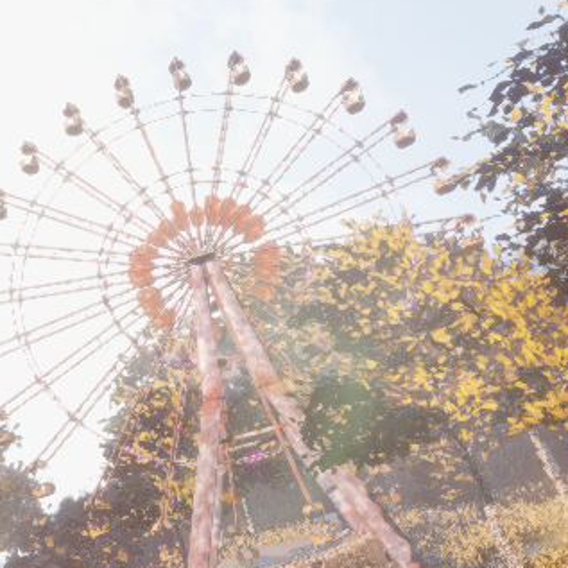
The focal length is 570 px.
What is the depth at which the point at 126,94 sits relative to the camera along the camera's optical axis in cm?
5402

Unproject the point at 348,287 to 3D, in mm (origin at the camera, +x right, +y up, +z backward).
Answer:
(2999, -376, -30736)

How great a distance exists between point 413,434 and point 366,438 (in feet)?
7.86

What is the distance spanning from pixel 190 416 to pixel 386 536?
23.2 meters

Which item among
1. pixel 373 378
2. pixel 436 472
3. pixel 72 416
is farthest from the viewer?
pixel 436 472

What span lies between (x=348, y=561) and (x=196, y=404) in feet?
75.2

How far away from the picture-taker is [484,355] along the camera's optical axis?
32.9 meters

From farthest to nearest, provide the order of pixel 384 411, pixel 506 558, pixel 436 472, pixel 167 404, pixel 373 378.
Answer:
1. pixel 436 472
2. pixel 167 404
3. pixel 373 378
4. pixel 506 558
5. pixel 384 411

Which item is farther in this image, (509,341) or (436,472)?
(436,472)

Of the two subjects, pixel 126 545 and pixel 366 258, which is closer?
pixel 366 258

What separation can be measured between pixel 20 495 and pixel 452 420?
198 ft

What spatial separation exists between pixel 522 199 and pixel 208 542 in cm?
3208

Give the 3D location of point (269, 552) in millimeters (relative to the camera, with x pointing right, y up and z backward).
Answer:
(-1964, -34171, -70313)

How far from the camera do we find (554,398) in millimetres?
28410

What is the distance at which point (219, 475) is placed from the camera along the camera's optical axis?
144ft

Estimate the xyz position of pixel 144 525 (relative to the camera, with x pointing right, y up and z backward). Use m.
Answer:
(-12.34, -21.54, -47.46)

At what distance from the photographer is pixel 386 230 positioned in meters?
29.5

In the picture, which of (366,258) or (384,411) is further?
(366,258)

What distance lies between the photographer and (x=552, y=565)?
28201 mm

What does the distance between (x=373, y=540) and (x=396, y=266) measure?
19225mm

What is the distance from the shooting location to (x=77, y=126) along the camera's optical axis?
175ft

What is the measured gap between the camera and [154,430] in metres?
51.9

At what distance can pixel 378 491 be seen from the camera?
4228 centimetres
